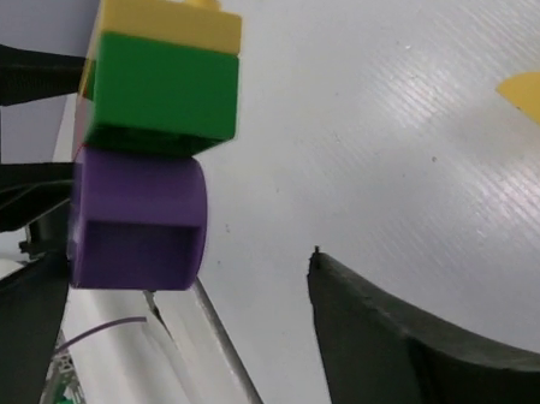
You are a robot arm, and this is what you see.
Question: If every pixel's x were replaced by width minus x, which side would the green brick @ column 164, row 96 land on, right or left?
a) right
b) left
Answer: a

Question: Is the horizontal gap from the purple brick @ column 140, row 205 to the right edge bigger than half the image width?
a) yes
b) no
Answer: a

